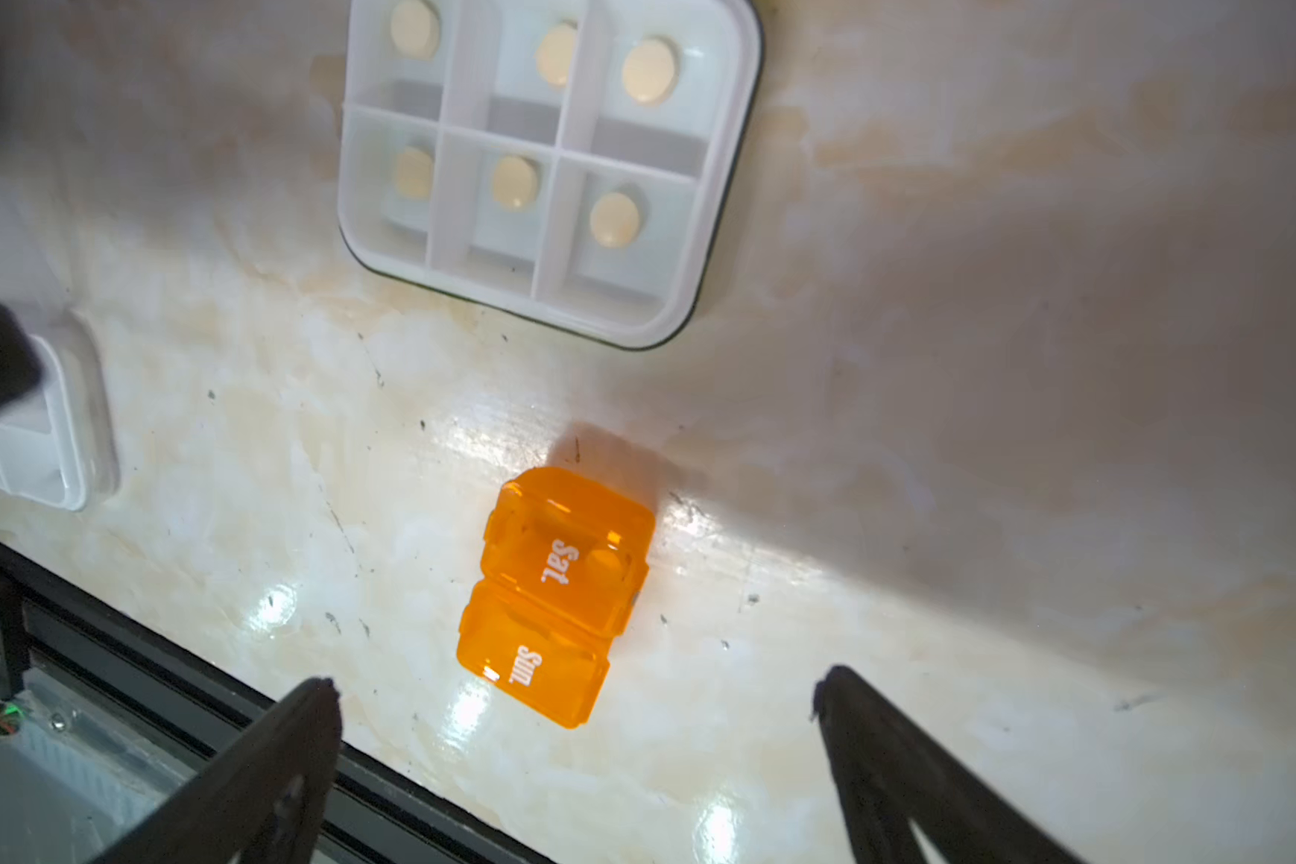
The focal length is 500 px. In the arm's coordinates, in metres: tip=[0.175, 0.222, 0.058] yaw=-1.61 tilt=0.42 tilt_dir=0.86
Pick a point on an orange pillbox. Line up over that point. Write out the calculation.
Orange pillbox: pixel (553, 598)
Where the gripper would land: (627, 615)
Gap right in the picture ≈ -0.019 m
Gap up in the picture ≈ 0.002 m
Picture right, in the arm's axes = (cos(yaw), sin(yaw)) = (cos(-1.61), sin(-1.61)) = (-0.039, -0.999)
Picture up, in the arm's axes = (-sin(yaw), cos(yaw)) = (0.999, -0.039)
Move = gap right · picture right + gap up · picture up = -0.019 · (-0.039, -0.999) + 0.002 · (0.999, -0.039) = (0.003, 0.019) m
Target = tip + move = (0.175, 0.222) + (0.003, 0.019) = (0.178, 0.241) m
Length of the move = √(0.003² + 0.019²) = 0.019 m
Lined up before moving (within 0.02 m)? 0.019 < 0.02, so yes
